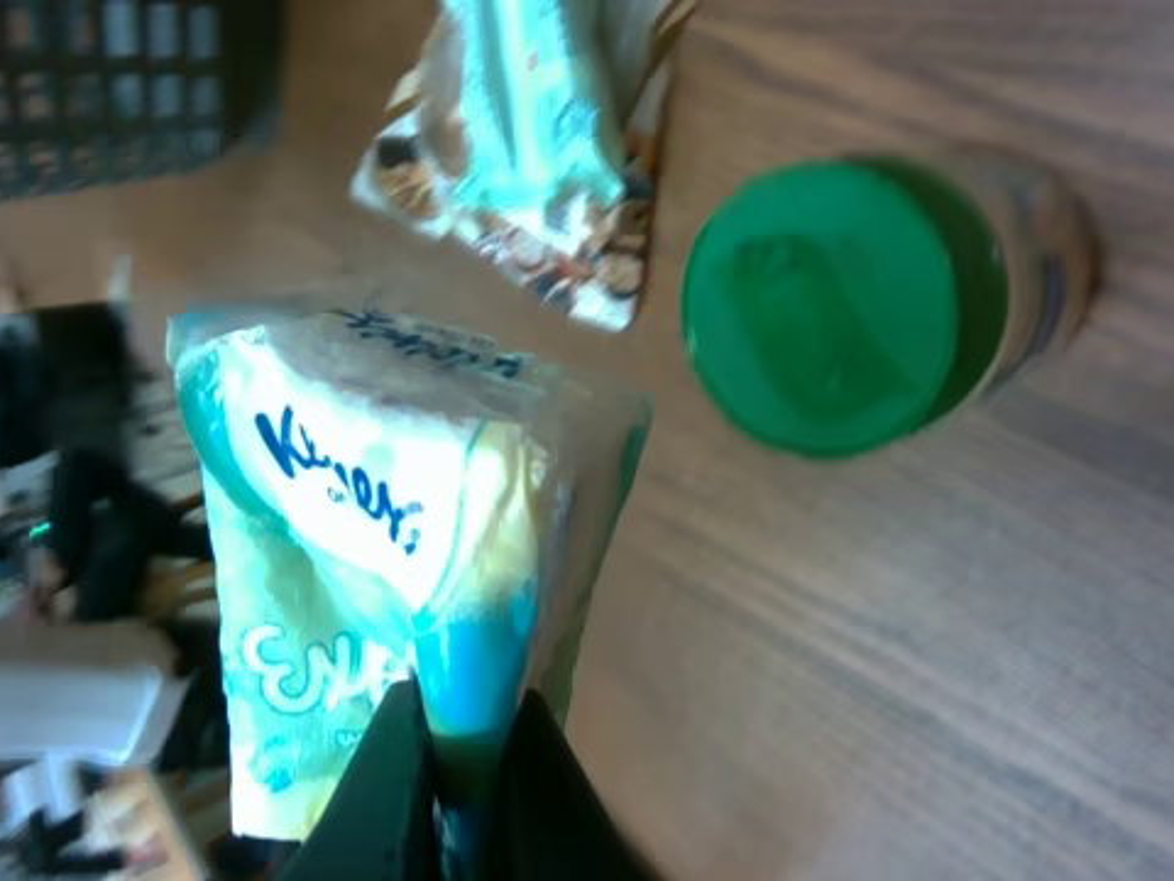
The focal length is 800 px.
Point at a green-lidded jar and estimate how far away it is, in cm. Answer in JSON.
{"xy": [886, 277], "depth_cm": 15.5}
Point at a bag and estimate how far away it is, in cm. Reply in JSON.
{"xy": [419, 461], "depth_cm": 8.8}
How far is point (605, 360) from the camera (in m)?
0.335
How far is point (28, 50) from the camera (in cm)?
39.1
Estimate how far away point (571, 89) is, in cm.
24.8
